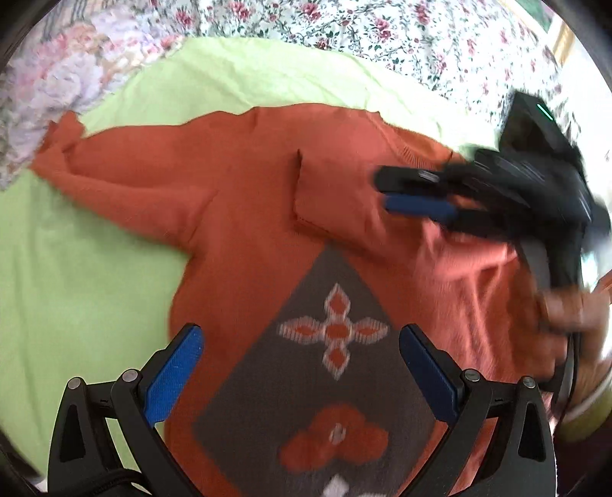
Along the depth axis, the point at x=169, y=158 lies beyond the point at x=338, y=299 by 0.04 m.
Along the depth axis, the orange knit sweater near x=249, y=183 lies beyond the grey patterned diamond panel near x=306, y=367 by 0.04 m.
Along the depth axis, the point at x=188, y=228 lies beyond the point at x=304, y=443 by 0.03 m.
